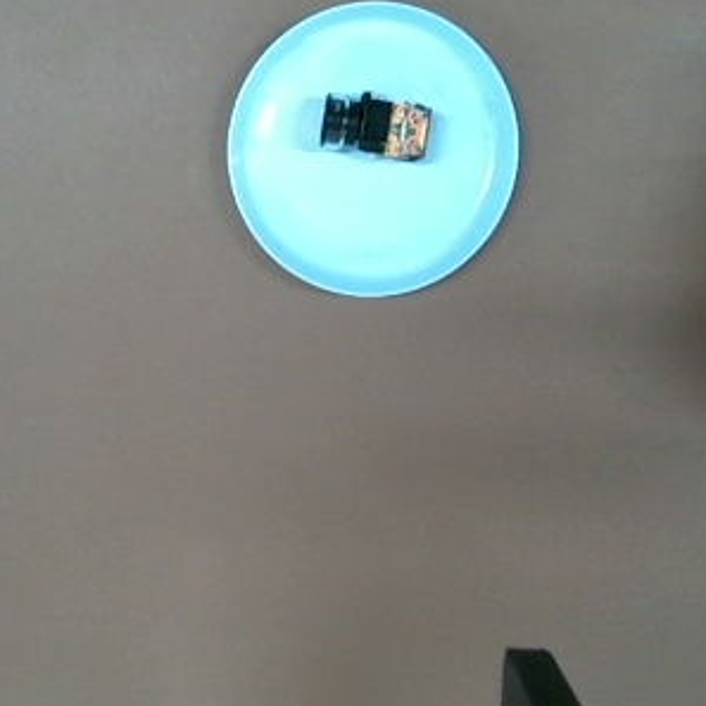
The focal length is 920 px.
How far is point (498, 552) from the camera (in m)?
0.657
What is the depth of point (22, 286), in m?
0.635
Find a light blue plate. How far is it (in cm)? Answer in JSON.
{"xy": [360, 222], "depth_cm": 61.1}
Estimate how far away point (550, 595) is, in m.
0.661
